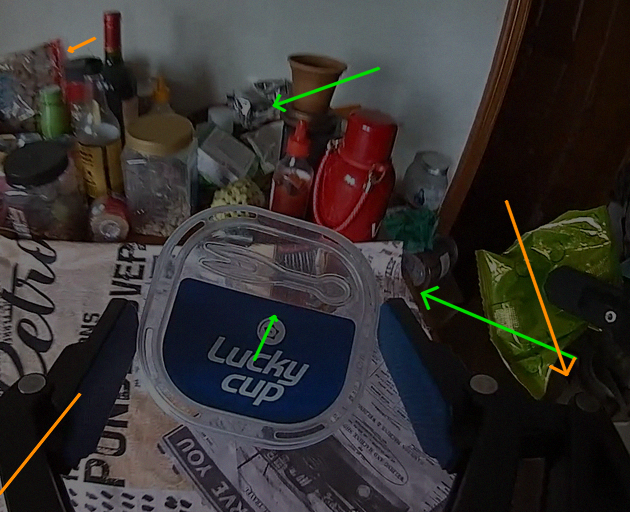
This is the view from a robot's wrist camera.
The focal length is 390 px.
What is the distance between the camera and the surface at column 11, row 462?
4.5 centimeters

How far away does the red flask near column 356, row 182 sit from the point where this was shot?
49.1 centimeters

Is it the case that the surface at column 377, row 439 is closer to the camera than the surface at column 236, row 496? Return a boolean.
false

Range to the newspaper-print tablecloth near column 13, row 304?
38.6 centimeters

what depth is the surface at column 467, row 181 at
100.4 centimeters

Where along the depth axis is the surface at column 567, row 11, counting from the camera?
112.7 centimeters

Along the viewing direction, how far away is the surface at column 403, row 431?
39.0 centimeters

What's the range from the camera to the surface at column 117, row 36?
44.9 centimeters

